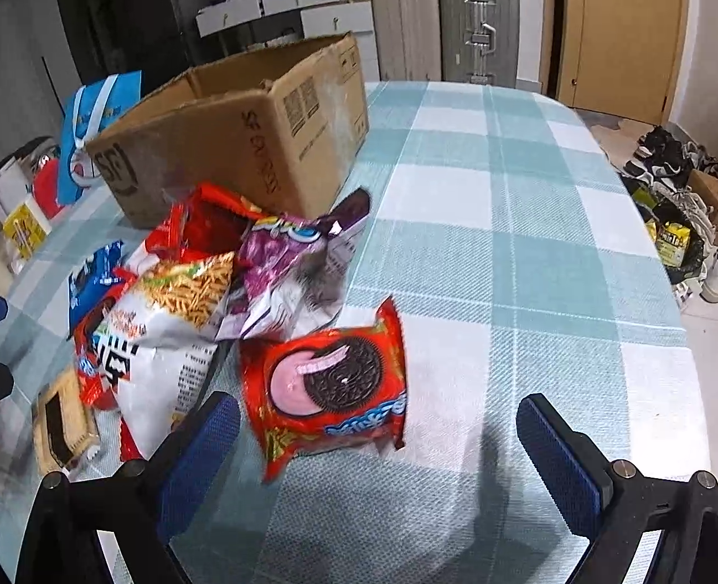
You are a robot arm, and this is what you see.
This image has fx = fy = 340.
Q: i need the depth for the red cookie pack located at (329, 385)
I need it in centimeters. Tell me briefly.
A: 11.8 centimetres, roughly.
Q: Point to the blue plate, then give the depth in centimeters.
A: No blue plate in view, so I can't say.
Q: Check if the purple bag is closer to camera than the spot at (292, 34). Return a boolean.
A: true
